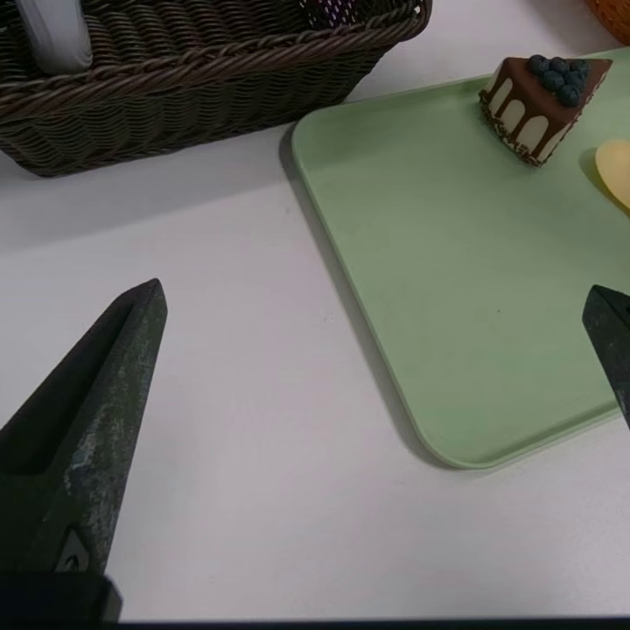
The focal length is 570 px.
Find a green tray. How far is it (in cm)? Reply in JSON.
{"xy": [476, 237], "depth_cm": 38.6}
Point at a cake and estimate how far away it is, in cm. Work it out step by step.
Position in the image: (538, 93)
Edges: (502, 63), (577, 118)
Span in pixels = √((577 - 502)² + (118 - 63)²) = 93 px
Actual span ≈ 6.7 cm
Distance from the camera = focal length · actual span / span in pixels = 570 · 6.7 / 93 = 41.1 cm
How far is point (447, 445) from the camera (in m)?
0.323
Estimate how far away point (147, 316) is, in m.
0.107
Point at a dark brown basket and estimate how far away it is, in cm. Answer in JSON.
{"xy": [212, 71], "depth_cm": 29.3}
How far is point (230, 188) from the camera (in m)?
0.381
